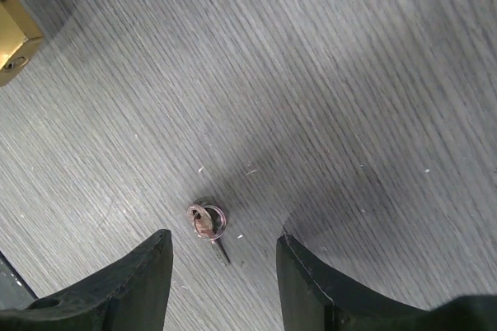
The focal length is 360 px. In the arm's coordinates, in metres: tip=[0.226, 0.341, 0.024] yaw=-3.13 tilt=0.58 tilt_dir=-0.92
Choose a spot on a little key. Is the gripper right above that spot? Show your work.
Little key: at (208, 223)
Going straight down, the gripper lands at: (233, 227)
Offset right in the image ~ -0.011 m
Offset up in the image ~ 0.001 m
Image right, in the arm's axes = (cos(yaw), sin(yaw)) = (cos(-3.13), sin(-3.13)) = (-1.000, -0.012)
Image up, in the arm's axes = (-sin(yaw), cos(yaw)) = (0.012, -1.000)
Move = offset right * image right + offset up * image up = -0.011 * (-1.000, -0.012) + 0.001 * (0.012, -1.000) = (0.011, -0.001) m
Target = tip + move = (0.226, 0.341) + (0.011, -0.001) = (0.237, 0.340) m
Distance to move = sqrt(0.011**2 + (-0.001)**2) = 0.011 m
Lined up (within 0.02 m)? 0.011 < 0.02, so yes
